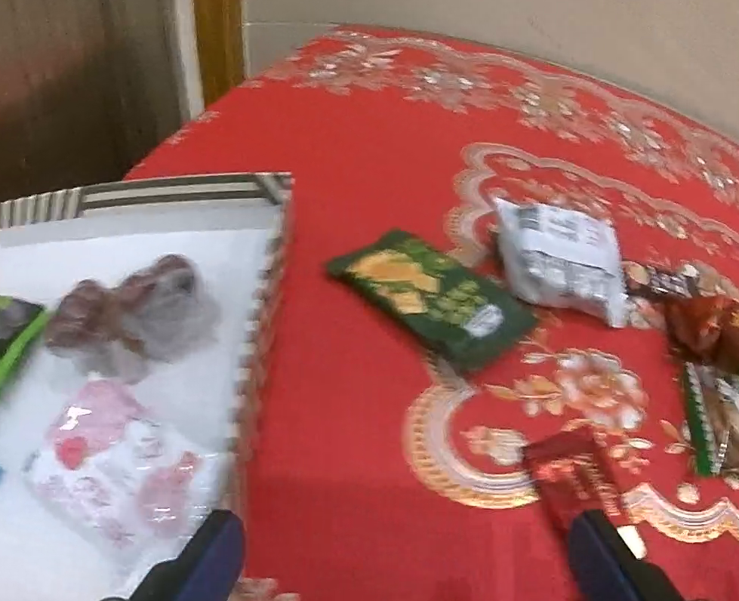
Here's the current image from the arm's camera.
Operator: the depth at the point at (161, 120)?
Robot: 596 millimetres.
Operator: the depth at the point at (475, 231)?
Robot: 264 millimetres.
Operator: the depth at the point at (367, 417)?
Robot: 180 millimetres.
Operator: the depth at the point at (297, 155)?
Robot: 311 millimetres.
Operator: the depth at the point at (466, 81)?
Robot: 440 millimetres.
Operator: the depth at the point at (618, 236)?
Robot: 279 millimetres.
